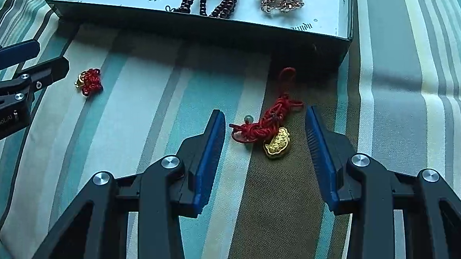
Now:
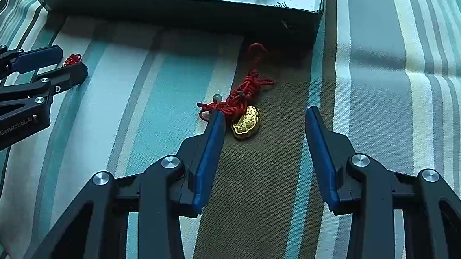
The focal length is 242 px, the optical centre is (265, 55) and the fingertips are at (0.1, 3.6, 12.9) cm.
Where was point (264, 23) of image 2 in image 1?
[292, 44]
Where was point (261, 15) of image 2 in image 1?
[290, 37]
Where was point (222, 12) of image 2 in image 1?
[249, 31]
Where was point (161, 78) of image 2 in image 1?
[189, 95]
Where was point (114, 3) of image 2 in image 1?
[133, 15]
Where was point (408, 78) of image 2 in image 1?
[424, 99]
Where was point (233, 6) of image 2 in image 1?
[262, 28]
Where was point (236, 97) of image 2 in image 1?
[269, 119]
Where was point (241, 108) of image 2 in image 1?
[274, 130]
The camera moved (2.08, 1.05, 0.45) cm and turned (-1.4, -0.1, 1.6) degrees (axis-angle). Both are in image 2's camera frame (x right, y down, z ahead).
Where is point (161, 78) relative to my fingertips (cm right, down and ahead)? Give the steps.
Same point in image 1: (189, 95)
Lens distortion: too large to triangulate
Estimated depth ≈ 16.3 cm
Right of the camera ≈ -7.5 cm
Down from the camera ≈ 1.6 cm
From the fingertips = (right, down, depth) − fingertips = (-7.5, 1.6, 16.3) − (0.1, 3.6, 12.9) = (-7.6, -2.0, 3.4) cm
Between the fingers? no
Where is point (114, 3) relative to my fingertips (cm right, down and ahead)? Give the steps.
Same point in image 1: (133, 15)
Lens distortion: too large to triangulate
Estimated depth ≈ 17.2 cm
Right of the camera ≈ -12.8 cm
Down from the camera ≈ -4.5 cm
From the fingertips = (right, down, depth) − fingertips = (-12.8, -4.5, 17.2) − (0.1, 3.6, 12.9) = (-12.9, -8.1, 4.3) cm
Between the fingers? no
